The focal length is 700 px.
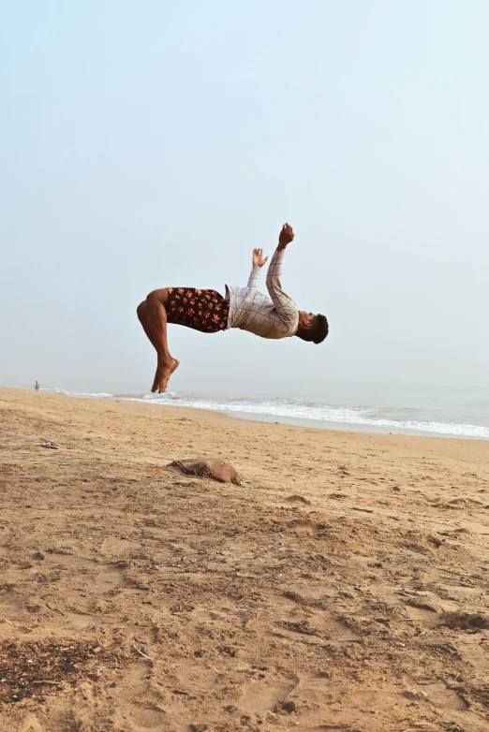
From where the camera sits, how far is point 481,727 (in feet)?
10.4

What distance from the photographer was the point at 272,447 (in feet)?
49.8

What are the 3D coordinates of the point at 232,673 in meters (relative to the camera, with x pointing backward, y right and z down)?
(-3.68, -0.06, 1.63)

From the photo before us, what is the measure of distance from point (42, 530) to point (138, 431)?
35.0 feet

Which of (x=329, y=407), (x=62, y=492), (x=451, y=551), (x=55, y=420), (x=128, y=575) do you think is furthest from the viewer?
(x=329, y=407)

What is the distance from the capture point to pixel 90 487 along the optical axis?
7.85 m

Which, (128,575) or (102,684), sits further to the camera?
(128,575)

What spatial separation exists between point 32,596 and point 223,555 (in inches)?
63.2

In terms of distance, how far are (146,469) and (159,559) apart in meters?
3.59

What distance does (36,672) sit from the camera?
355cm

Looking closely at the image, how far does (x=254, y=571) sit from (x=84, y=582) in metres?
1.25

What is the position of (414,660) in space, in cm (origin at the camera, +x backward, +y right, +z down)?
(-388, 95, 165)

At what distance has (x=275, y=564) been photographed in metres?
5.43

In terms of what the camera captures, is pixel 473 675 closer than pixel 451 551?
Yes

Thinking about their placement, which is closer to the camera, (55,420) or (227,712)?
(227,712)

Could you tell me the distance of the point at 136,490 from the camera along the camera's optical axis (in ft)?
25.4

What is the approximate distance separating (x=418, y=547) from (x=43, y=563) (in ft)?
10.6

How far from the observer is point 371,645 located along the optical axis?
406cm

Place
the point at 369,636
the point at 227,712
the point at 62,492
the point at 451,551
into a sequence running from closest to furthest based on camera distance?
the point at 227,712
the point at 369,636
the point at 451,551
the point at 62,492

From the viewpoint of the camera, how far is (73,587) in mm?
4836

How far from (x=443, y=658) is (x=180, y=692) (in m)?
1.52

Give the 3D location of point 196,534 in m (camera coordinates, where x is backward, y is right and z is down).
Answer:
(-6.20, -0.43, 1.51)

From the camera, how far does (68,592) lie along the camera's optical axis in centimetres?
475
